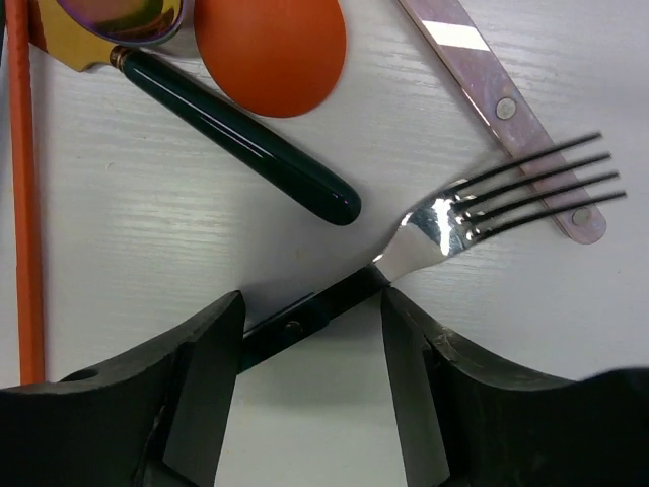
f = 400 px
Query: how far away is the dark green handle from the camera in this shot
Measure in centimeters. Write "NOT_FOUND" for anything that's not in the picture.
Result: 11.7
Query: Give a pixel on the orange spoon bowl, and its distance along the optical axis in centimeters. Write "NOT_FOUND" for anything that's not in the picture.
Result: column 269, row 46, 10.7 cm
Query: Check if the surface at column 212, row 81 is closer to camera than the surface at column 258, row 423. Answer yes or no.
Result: Yes.
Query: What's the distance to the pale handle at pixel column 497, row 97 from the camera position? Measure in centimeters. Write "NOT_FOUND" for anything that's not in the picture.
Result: 11.8
